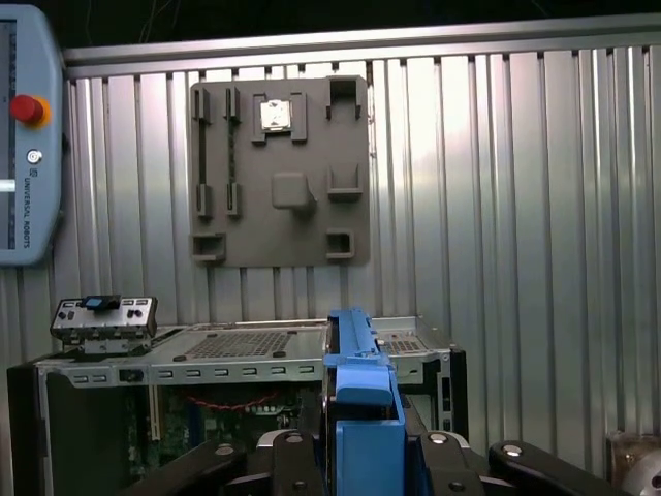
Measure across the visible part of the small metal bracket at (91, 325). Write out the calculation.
Actual size: about 9.1 cm
Edge pixels: (52, 325), (156, 325)
Apparent size = 156 - 52 = 104 px
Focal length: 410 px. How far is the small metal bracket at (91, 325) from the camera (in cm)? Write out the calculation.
Distance = focal length * actual size / apparent size = 410 * 9.1 / 104 = 35.9 cm
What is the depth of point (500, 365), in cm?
47.2
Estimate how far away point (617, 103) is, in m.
0.467
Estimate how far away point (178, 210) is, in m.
0.485
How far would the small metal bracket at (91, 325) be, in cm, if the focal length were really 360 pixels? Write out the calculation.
Distance = focal length * actual size / apparent size = 360 * 9.1 / 104 = 31.5 cm
